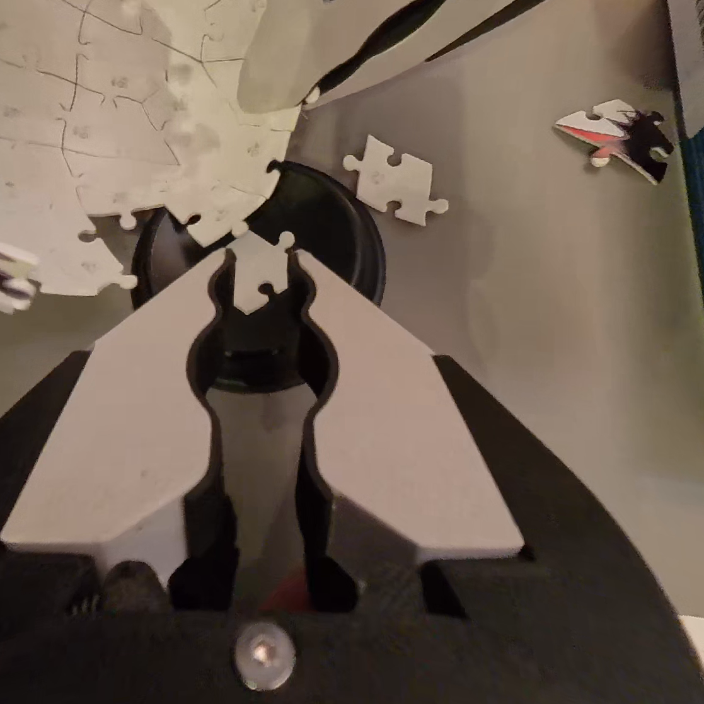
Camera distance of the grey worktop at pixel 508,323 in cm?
Roughly 17.9 centimetres from the viewpoint.
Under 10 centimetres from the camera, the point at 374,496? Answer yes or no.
Yes
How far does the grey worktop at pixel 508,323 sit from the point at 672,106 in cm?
Looks like 11.0 centimetres.
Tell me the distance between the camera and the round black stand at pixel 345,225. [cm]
I'd say 17.7 centimetres.
